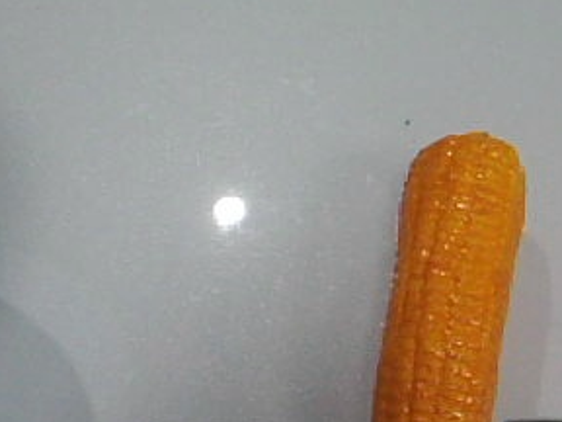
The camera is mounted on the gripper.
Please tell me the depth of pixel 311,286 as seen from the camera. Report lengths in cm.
Somewhere near 36cm.

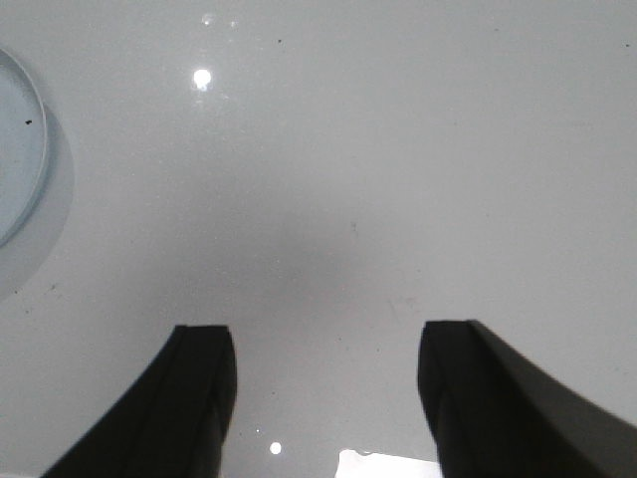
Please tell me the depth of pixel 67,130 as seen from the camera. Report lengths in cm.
Somewhere near 35cm.

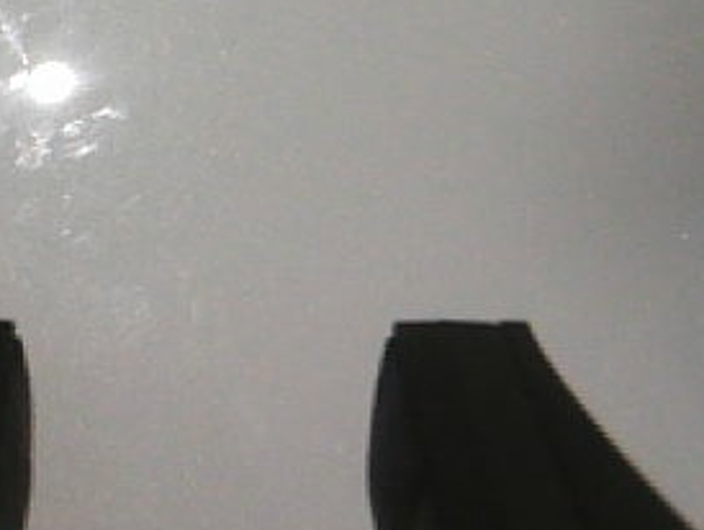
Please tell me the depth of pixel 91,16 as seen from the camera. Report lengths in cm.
Somewhere near 39cm.

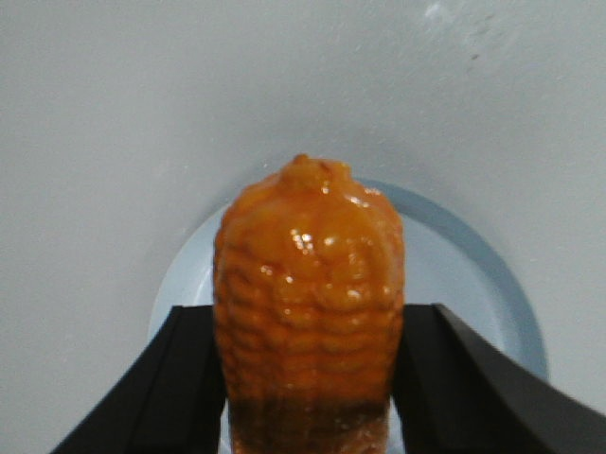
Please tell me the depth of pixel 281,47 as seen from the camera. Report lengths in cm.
Somewhere near 24cm.

